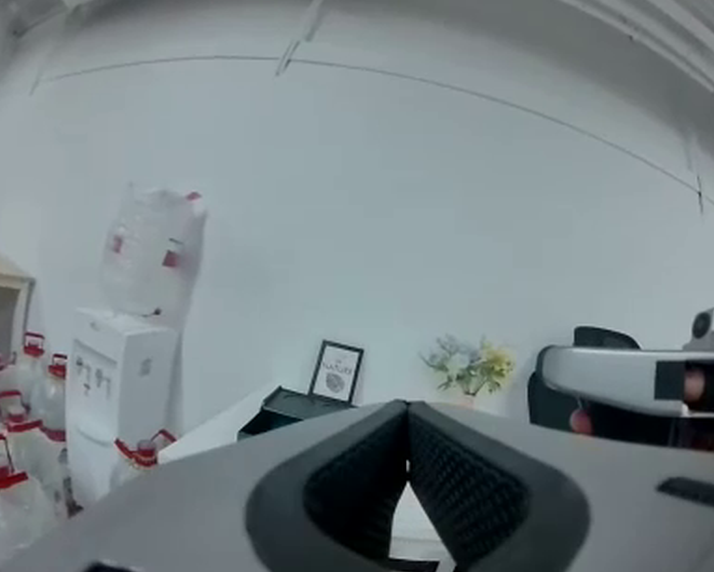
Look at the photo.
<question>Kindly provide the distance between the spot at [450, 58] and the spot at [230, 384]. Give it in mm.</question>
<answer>Roughly 1753mm.</answer>
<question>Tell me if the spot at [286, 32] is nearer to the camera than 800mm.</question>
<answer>Nope.</answer>
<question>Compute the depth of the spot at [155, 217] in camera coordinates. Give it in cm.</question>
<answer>Roughly 87.1cm.</answer>
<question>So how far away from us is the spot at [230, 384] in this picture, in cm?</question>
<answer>Roughly 103.5cm.</answer>
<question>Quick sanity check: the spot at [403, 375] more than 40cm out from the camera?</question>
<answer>Yep.</answer>
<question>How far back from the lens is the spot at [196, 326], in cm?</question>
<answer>Roughly 106.7cm.</answer>
